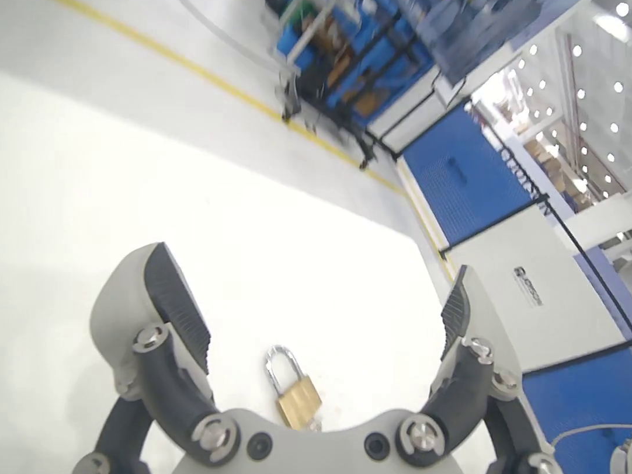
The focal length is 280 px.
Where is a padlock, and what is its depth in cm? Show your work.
Position in the image: (299, 401)
Edges: (277, 393), (312, 382)
Size in pixels = √((312 − 277)² + (393 − 382)²) = 37 px
Physical size ≈ 3.8 cm
Distance from the camera = focal length × physical size ÷ size in pixels = 280 × 3.8 ÷ 37 = 28.8 cm
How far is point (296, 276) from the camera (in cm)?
35.6
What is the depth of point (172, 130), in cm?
125.0
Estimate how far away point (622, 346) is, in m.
2.166
